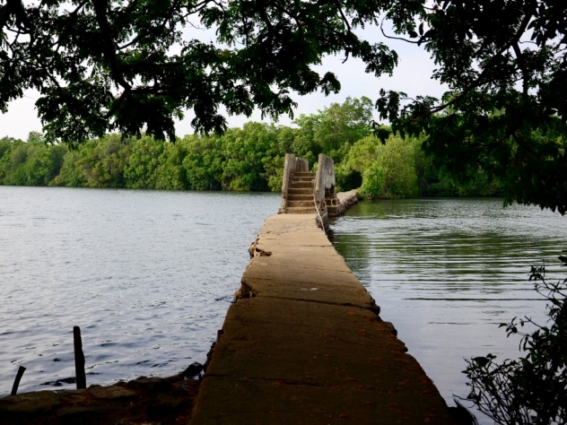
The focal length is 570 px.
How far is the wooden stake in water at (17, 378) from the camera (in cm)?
527.0
